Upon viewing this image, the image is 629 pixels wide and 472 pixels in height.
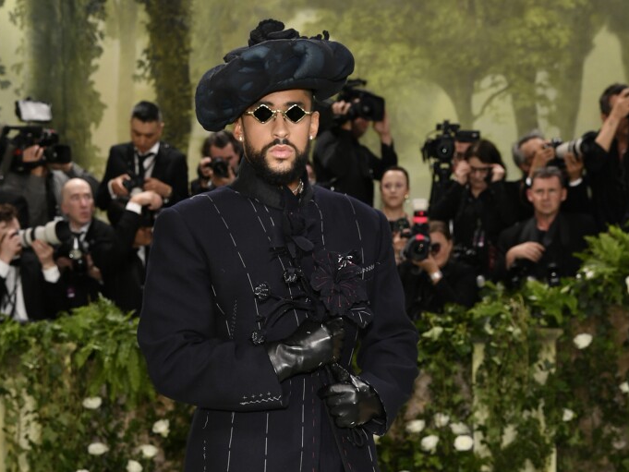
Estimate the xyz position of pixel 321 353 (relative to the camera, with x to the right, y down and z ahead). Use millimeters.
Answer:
(17, 266, 5527)

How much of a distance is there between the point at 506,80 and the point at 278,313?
20172 millimetres

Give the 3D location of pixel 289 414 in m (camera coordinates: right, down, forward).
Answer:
(-0.06, 0.43, 5.83)

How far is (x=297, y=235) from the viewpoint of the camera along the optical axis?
5.96m

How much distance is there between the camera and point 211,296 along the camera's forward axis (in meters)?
5.88

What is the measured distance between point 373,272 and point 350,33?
2000 cm

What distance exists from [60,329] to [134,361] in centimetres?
48

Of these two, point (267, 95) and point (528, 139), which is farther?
point (528, 139)

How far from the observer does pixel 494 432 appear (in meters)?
11.2

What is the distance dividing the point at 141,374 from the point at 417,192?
48.8 ft

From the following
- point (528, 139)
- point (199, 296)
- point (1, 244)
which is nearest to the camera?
point (199, 296)

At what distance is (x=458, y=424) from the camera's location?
11.3 meters

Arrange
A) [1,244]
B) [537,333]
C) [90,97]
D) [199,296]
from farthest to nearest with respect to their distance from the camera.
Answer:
[90,97] > [1,244] > [537,333] > [199,296]

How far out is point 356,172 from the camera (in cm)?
1633

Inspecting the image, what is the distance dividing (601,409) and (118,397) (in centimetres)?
231

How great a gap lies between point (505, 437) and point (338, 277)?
5838mm

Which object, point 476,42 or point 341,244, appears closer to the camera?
point 341,244

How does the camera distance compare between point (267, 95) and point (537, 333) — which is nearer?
point (267, 95)

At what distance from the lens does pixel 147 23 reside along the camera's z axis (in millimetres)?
25826

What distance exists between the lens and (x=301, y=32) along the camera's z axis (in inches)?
1058

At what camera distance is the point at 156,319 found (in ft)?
19.0

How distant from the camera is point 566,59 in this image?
2530 cm

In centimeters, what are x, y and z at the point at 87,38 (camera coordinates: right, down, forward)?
(-239, -208, 2565)
